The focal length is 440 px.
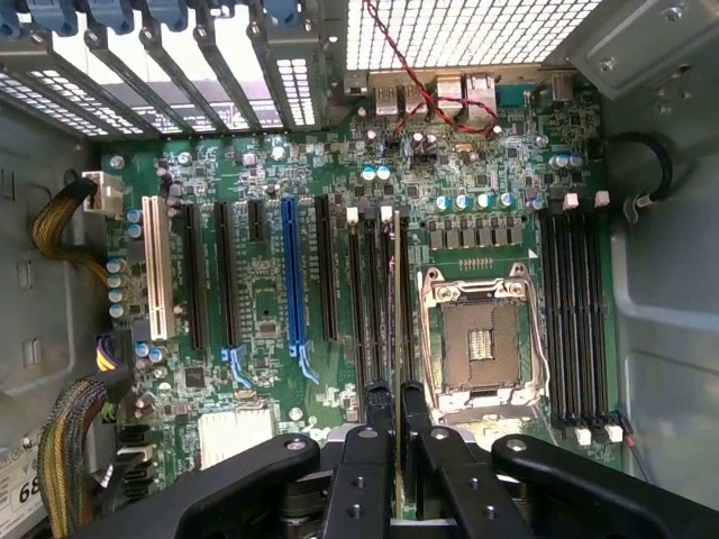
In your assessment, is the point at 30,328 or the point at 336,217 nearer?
the point at 30,328

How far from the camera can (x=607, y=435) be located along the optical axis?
0.274 metres

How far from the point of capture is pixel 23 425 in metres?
0.205

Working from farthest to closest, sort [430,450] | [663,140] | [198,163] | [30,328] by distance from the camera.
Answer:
[198,163]
[663,140]
[30,328]
[430,450]

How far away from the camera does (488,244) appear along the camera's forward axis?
28.0cm

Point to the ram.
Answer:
(396, 292)

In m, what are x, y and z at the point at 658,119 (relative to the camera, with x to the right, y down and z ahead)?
(0.164, -0.085, 0.239)

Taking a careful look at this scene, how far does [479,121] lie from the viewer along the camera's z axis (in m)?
0.265

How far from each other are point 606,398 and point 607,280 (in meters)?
0.077

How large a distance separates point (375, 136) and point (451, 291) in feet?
0.352

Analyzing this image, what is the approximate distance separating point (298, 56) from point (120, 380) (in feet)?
0.564

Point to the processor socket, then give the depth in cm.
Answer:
[483,338], 28.4 cm

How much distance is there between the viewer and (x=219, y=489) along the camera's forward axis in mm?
84

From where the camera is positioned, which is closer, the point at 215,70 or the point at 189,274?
the point at 215,70

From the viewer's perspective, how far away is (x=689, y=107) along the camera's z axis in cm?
21.7

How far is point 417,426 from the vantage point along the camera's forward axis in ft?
0.407

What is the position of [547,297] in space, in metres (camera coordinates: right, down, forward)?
(0.121, 0.014, 0.283)

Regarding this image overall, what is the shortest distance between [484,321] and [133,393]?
8.85 inches

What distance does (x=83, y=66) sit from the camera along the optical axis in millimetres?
182

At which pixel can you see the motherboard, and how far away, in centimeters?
(271, 326), 27.8 centimeters
